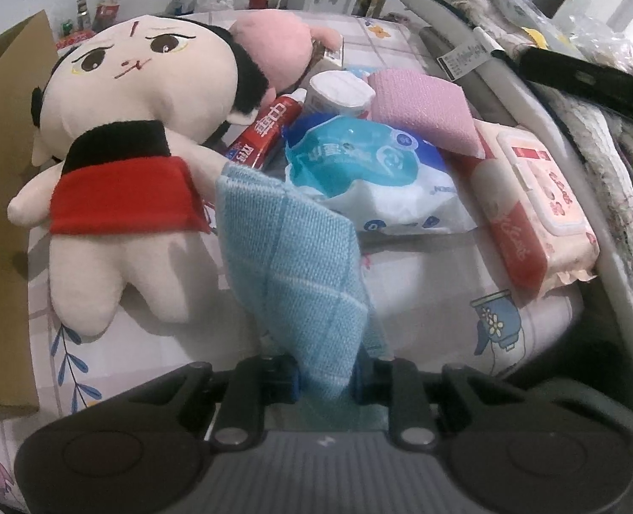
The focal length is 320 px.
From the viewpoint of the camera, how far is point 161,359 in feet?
0.544

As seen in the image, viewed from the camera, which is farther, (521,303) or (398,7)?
(398,7)

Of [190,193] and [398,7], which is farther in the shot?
[398,7]

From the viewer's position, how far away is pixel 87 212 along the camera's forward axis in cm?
13.0

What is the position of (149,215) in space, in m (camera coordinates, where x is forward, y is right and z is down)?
(0.141, -0.083, -0.021)

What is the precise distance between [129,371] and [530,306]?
0.316 m

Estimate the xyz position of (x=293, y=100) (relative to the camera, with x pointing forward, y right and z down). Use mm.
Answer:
(251, -21, -136)

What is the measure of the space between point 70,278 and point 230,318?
0.328 feet

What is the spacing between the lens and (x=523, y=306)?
0.769 ft

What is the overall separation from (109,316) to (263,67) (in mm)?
215

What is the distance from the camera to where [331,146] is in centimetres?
19.7

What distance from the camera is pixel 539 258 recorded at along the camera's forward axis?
21.3cm

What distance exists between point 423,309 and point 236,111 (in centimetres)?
19.2

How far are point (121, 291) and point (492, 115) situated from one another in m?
0.446

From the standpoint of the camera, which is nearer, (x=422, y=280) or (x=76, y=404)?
(x=76, y=404)

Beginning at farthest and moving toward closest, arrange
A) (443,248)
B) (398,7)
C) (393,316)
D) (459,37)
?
(398,7)
(459,37)
(443,248)
(393,316)

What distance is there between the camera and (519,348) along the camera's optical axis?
8.60 inches

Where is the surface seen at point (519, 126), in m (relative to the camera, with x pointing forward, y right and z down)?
(0.304, 0.244, -0.161)

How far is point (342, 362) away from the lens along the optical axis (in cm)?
10.8

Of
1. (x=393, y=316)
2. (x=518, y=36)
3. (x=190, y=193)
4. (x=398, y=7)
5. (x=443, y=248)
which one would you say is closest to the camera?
(x=190, y=193)

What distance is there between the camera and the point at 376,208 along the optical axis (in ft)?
0.620

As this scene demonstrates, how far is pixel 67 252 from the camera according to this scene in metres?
0.133

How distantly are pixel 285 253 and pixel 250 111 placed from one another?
0.149 m
